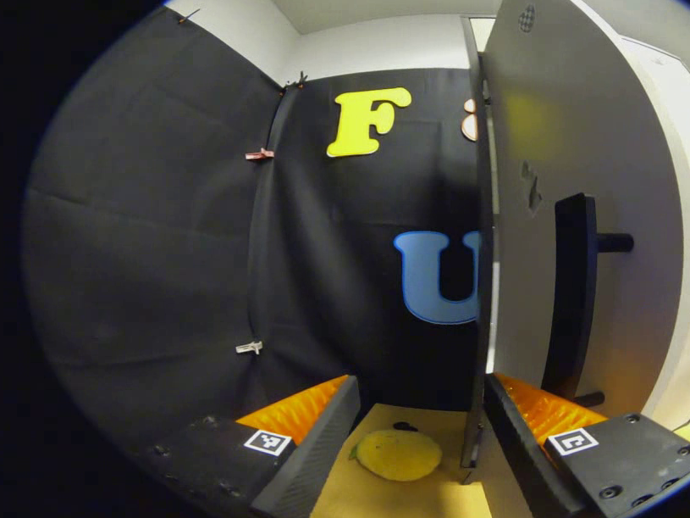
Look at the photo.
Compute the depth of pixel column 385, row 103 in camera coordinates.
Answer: roughly 80.1 centimetres
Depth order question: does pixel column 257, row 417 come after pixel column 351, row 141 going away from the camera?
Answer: nope
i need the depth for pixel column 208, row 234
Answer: roughly 73.0 centimetres
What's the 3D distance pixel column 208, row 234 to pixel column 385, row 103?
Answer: roughly 74.9 centimetres
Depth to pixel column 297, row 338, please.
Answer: roughly 89.6 centimetres
